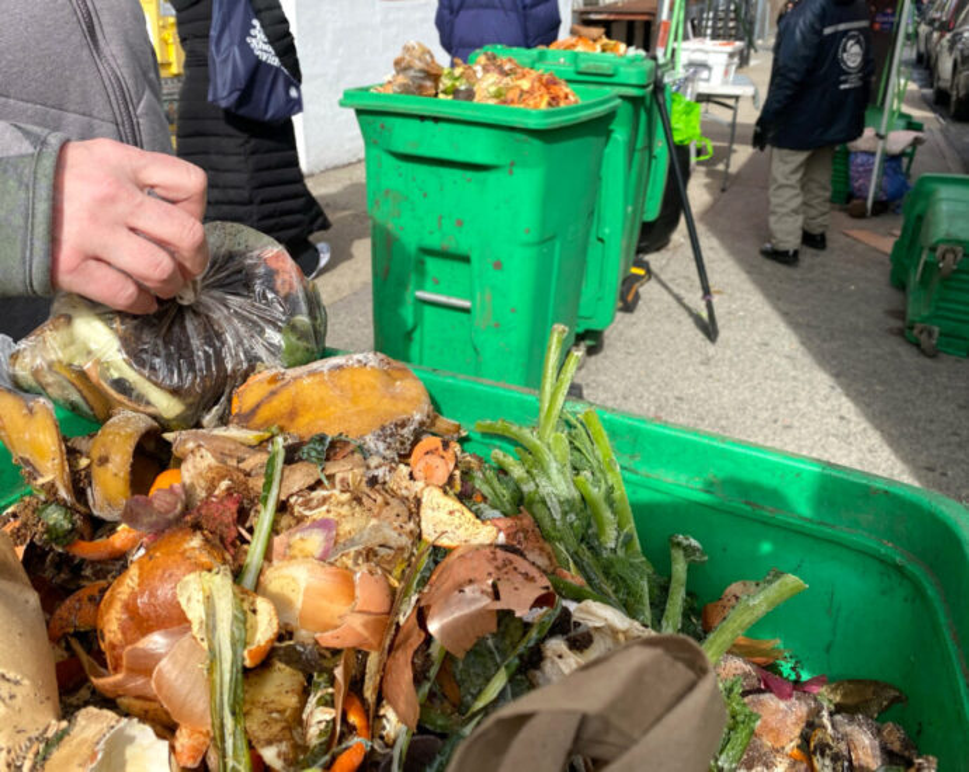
is the spot at pixel x=462, y=392 more distant from the lens than the green compost bin seen at x=478, y=226
Answer in JSON.
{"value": false}
How far back from the spot at pixel x=69, y=646 is the spot at pixel x=204, y=143 along the optical axis? (in cm) Answer in JSON.
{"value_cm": 237}
What distance separates the spot at pixel x=370, y=428 from the camera? (in cm) Answer in JSON.
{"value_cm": 188}
How far is the green compost bin seen at x=478, y=226 away from the spot at pixel x=69, y=646? (in cm) Answer in JSON.
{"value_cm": 158}
In the actual world, the spot at pixel x=204, y=143 is how far from the spot at pixel x=462, y=392? (in cm) Answer in JSON.
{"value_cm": 245}
